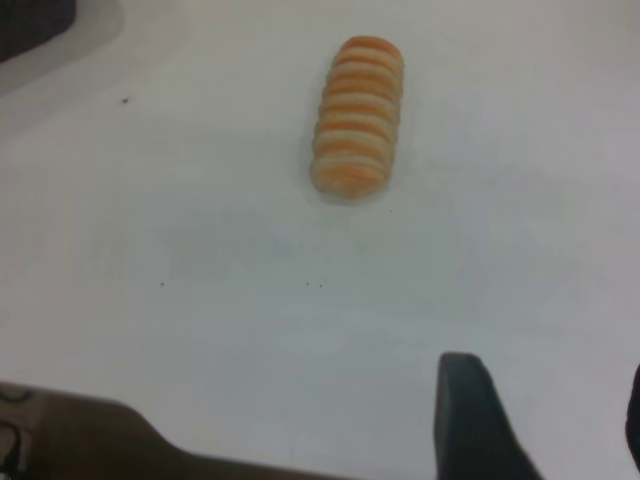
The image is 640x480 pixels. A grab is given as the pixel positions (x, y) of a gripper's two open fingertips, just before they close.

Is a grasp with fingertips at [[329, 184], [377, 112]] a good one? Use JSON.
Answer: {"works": false, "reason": "too_narrow"}

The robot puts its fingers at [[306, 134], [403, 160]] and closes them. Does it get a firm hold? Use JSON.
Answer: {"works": true}

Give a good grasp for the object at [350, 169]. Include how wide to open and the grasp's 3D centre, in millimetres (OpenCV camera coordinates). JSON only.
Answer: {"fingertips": [[306, 116], [409, 130]], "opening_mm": 85, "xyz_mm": [35, -100, 498]}

